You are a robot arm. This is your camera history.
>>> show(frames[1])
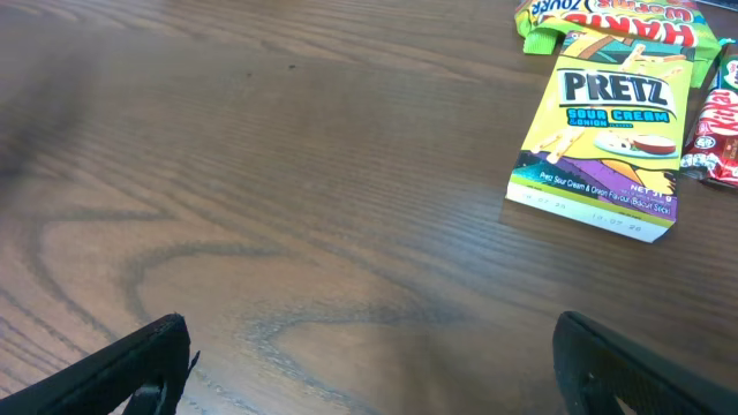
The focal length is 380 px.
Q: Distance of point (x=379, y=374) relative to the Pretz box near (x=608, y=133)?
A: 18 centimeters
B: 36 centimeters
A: A: 18 centimeters
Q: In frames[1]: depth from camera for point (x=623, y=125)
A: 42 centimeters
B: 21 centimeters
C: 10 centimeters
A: B: 21 centimeters
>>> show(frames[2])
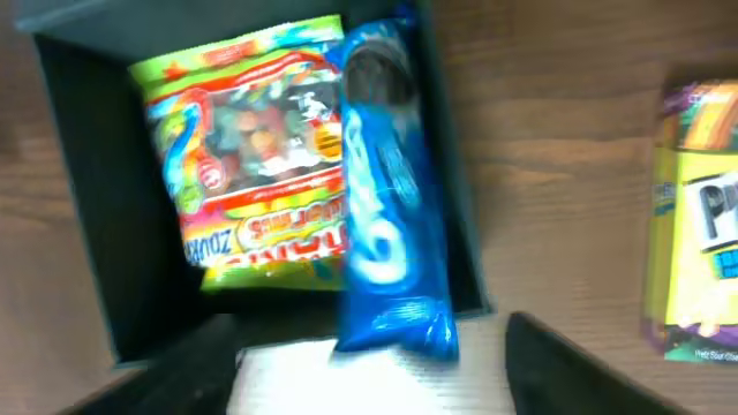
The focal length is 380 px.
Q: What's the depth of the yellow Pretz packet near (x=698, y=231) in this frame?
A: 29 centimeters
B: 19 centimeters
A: B: 19 centimeters
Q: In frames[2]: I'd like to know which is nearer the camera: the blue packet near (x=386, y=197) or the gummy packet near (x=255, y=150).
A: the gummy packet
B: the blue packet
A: B: the blue packet
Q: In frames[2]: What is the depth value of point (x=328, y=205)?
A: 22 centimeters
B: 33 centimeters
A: A: 22 centimeters
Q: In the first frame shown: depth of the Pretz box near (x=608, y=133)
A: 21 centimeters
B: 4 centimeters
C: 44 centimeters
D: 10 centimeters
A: A: 21 centimeters
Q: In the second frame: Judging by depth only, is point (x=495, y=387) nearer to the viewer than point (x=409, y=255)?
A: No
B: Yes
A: A: No
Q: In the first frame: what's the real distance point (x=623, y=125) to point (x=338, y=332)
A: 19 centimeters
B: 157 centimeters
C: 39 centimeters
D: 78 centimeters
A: A: 19 centimeters
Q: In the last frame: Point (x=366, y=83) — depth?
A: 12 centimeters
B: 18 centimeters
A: B: 18 centimeters
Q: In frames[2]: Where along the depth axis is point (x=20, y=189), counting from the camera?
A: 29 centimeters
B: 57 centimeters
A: A: 29 centimeters
